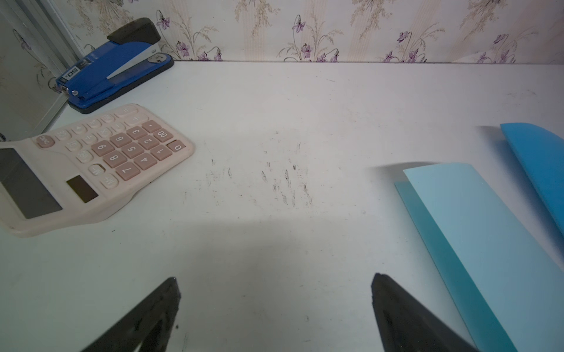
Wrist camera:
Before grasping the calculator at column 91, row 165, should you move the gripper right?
no
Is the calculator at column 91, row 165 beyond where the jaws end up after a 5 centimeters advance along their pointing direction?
yes
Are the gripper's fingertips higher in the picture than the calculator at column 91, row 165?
no
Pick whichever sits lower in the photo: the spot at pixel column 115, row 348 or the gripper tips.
the spot at pixel column 115, row 348
